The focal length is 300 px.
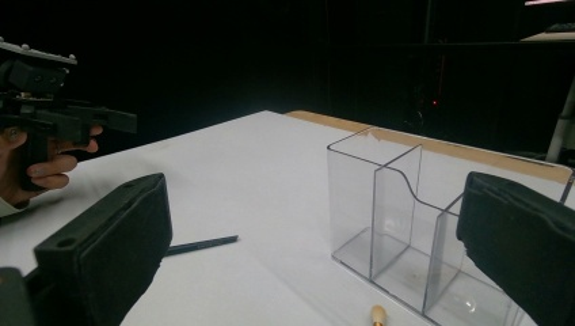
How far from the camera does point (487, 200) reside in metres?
0.08

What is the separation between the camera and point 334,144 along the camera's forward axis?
21.5 centimetres

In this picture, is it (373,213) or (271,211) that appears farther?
(271,211)

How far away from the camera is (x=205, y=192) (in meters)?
0.38

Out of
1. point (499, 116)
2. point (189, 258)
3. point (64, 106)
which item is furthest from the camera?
point (499, 116)

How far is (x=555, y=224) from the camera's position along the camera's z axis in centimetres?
6.1

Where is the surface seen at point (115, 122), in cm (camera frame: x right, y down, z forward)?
(-22.1, -5.2, 37.9)

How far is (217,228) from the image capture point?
0.30 meters

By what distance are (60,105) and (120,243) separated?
0.38m

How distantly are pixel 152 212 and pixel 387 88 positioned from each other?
5.484ft

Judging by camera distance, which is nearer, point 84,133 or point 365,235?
point 365,235

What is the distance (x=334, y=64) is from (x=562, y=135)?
1.06m

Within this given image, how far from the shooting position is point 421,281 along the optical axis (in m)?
0.19

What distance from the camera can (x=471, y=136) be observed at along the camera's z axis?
5.615 ft

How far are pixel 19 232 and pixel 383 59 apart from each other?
1571 mm

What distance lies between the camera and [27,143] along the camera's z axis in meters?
0.33

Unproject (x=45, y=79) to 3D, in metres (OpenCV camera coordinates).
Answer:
(-0.278, -0.096, 0.337)

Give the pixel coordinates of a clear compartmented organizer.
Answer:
(408, 224)
